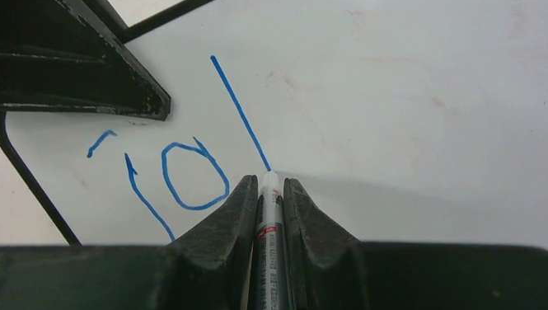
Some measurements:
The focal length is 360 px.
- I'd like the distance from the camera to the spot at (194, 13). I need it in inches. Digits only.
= 6.3
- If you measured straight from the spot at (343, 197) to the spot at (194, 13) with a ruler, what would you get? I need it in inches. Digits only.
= 4.5
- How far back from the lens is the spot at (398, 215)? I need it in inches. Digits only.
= 7.4
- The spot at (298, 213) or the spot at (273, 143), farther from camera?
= spot at (273, 143)
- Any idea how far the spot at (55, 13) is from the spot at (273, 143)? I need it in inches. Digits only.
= 4.3
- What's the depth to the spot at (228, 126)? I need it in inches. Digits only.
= 7.0
